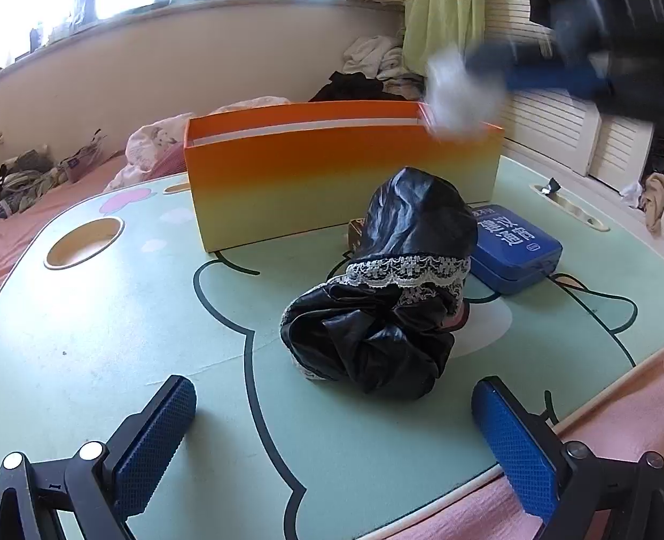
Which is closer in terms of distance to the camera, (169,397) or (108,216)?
(169,397)

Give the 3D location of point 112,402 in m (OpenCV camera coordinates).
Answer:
(-0.089, 0.053, 0.104)

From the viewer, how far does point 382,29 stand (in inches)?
46.81

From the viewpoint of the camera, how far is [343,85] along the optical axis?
3.651ft

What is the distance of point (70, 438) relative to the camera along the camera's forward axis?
3.40 inches

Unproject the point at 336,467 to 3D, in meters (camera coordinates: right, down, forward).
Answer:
(0.002, 0.062, 0.091)

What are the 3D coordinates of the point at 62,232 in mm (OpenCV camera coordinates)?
(-251, -39, 229)

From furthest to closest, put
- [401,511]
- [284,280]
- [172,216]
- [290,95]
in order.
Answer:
1. [290,95]
2. [172,216]
3. [284,280]
4. [401,511]

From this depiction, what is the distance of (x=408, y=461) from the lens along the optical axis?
0.092 meters

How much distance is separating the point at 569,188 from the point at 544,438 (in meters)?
1.055

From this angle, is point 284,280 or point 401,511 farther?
point 284,280

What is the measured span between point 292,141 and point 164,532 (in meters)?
0.186

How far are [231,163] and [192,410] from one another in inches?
4.92

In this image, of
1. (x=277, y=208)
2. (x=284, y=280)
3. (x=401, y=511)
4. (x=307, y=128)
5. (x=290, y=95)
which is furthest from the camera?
(x=290, y=95)

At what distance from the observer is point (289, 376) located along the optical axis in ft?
0.398

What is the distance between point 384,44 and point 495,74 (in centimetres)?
138.3

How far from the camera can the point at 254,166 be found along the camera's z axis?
0.172m

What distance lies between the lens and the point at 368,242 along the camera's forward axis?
112mm

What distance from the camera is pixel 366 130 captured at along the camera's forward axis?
0.600ft

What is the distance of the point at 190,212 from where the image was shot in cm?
24.1

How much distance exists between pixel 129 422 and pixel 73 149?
56.42 inches

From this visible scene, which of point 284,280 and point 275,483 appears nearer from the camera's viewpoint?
point 275,483
